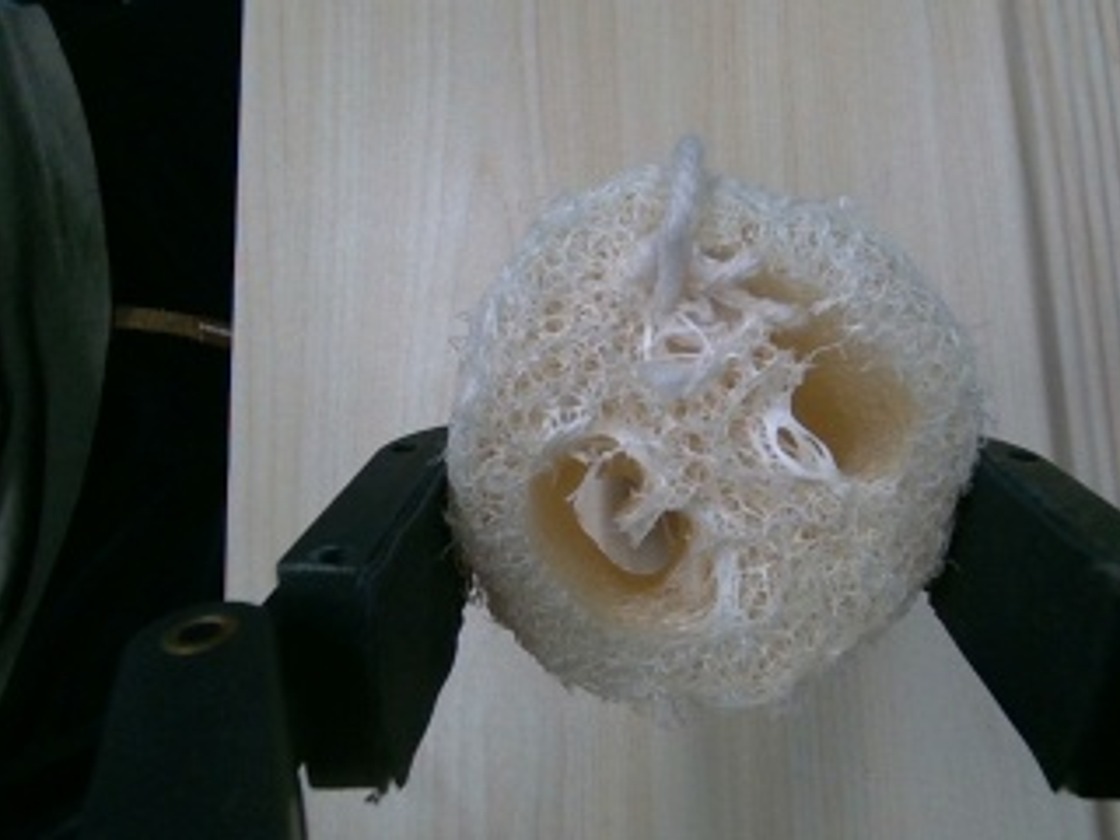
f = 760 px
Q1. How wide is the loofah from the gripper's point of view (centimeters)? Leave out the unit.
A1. 4.9

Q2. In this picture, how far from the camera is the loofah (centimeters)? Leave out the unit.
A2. 7.0

